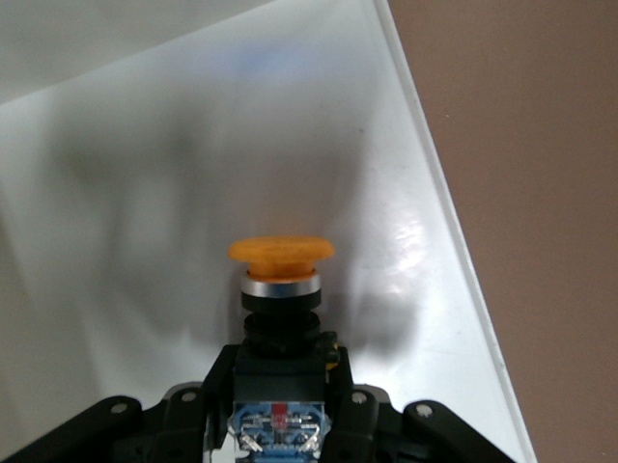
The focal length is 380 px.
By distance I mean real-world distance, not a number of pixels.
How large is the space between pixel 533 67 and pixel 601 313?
0.11 meters

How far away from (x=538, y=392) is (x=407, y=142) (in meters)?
0.13

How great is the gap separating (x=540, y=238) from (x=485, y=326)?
4.5 cm

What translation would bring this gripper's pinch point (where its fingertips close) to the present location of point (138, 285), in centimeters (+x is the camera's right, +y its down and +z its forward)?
(-6.7, -3.6, 0.3)

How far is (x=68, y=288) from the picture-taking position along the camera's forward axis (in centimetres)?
16.8

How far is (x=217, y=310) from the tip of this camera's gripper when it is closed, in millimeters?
40

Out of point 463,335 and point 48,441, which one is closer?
point 48,441

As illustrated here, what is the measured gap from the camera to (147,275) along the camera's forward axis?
0.17 meters

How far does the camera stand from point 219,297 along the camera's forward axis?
0.17 m

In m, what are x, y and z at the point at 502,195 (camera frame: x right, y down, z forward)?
(0.082, -0.016, 0.159)

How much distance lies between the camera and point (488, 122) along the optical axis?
0.16m

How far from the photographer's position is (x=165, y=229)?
0.16m

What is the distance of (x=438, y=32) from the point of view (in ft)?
0.51

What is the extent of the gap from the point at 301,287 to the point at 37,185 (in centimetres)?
12.9

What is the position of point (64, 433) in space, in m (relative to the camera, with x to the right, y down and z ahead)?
(-0.066, 0.054, 0.099)

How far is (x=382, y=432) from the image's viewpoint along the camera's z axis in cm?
10.5

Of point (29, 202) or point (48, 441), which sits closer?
point (48, 441)

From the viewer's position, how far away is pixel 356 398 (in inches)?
4.49

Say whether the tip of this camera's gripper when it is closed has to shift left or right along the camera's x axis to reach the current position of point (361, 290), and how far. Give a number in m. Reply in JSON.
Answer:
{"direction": "right", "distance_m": 0.032}

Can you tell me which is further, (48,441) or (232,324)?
(232,324)

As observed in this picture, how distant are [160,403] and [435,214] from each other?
126 mm

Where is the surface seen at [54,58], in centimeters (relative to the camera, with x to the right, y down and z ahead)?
(-10.8, -7.4, 15.6)

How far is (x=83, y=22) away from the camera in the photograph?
15.2 cm

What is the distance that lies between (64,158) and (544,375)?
234 mm

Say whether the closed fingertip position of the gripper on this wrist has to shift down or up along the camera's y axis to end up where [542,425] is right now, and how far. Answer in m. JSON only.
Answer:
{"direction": "down", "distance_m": 0.027}
